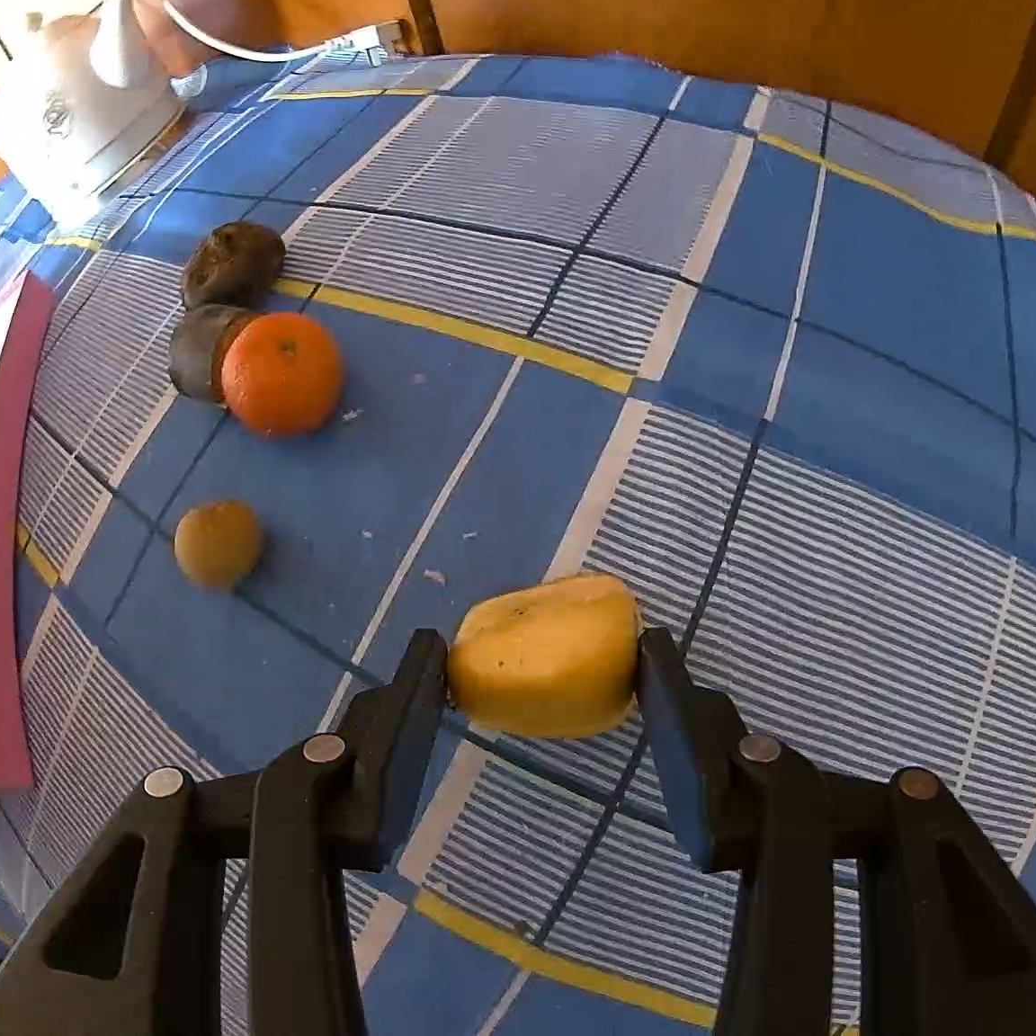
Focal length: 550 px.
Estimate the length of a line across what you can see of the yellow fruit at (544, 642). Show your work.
Actual span ≈ 3.4 cm
Edges: (544, 584), (544, 736)
Apparent span = 736 - 584 = 152 px
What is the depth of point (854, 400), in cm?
15.0
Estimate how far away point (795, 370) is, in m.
0.16
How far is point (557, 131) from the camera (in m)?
0.22
